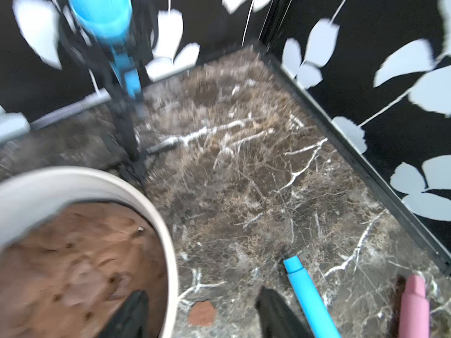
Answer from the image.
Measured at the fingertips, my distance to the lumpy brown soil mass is 19.6cm.
